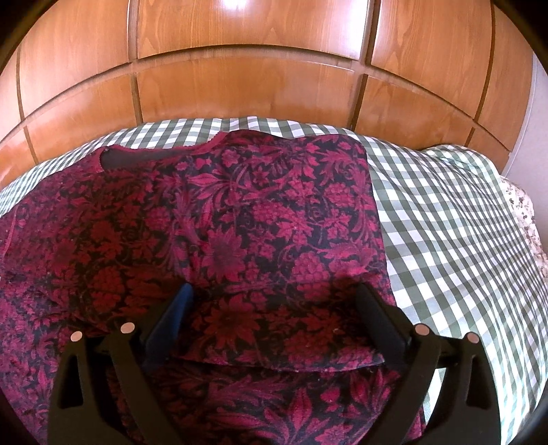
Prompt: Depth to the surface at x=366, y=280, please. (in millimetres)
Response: around 108 millimetres

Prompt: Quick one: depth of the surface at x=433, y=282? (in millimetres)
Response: around 142 millimetres

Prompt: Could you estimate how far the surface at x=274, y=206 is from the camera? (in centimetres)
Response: around 11.9 centimetres

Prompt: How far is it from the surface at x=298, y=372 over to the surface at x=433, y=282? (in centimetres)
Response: around 13.8 centimetres

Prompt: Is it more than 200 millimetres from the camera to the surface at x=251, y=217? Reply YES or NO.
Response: NO

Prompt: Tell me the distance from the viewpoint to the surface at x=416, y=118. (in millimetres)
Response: around 350 millimetres

